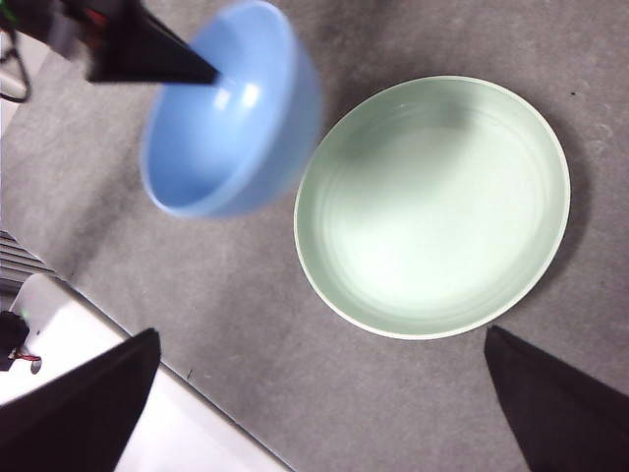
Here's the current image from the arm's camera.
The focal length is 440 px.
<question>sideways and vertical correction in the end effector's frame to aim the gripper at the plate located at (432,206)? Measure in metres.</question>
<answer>You'd move 0.083 metres to the right and 0.030 metres down.</answer>
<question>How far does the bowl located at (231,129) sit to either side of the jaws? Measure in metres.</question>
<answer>I'd say 0.075 metres to the left.</answer>
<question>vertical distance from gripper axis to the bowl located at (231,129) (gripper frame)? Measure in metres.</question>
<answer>Target offset 0.021 metres up.</answer>
